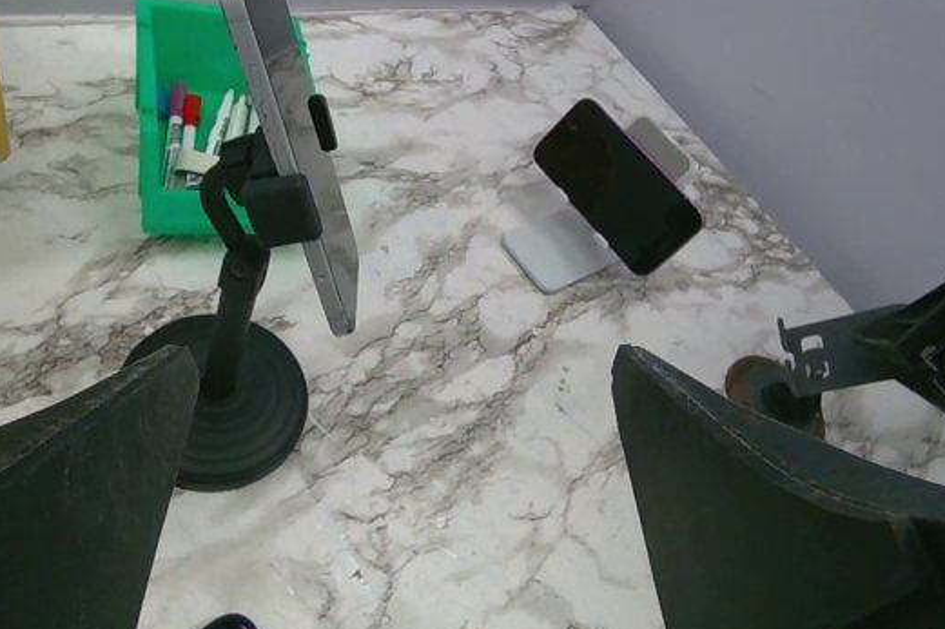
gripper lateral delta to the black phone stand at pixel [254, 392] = left 0.102 m
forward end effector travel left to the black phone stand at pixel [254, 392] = 0.138 m
